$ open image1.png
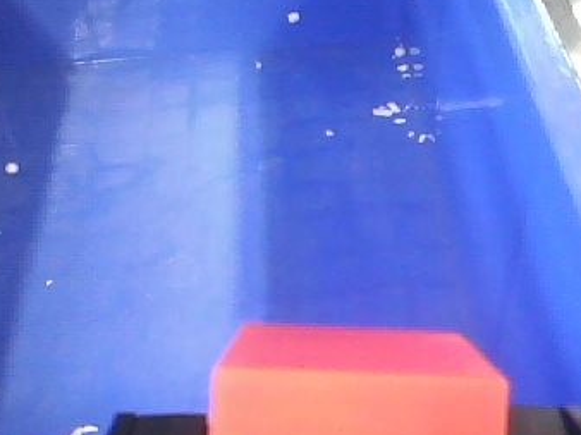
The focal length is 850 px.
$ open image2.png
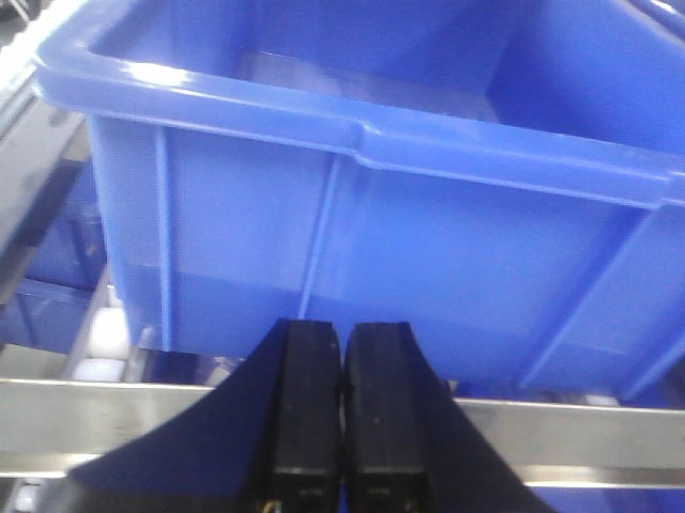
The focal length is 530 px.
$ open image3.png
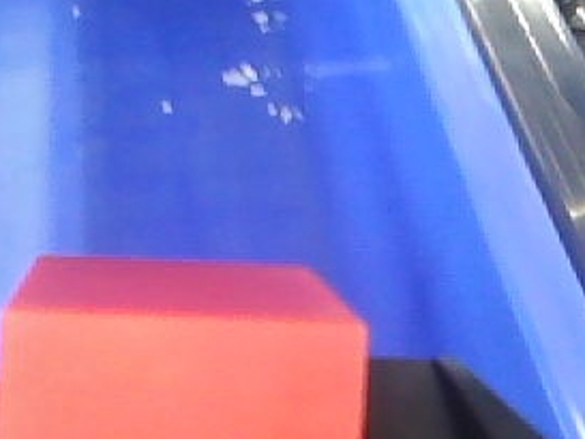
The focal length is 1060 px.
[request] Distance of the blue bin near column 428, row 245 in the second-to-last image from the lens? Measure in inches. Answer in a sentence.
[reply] The depth of the blue bin near column 428, row 245 in the second-to-last image is 9.6 inches.
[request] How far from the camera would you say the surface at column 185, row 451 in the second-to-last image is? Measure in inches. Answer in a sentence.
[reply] The distance between the lens and the surface at column 185, row 451 in the second-to-last image is 2.8 inches.
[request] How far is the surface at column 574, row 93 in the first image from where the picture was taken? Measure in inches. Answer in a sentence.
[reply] From the lens, the surface at column 574, row 93 in the first image is about 11.8 inches away.
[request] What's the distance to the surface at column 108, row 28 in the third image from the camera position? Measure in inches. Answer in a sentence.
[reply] The estimated depth of the surface at column 108, row 28 in the third image from the camera is 22.7 inches.
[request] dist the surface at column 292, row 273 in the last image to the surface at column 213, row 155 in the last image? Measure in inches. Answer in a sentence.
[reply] distance from the surface at column 292, row 273 in the last image to the surface at column 213, row 155 in the last image is roughly 15.5 inches
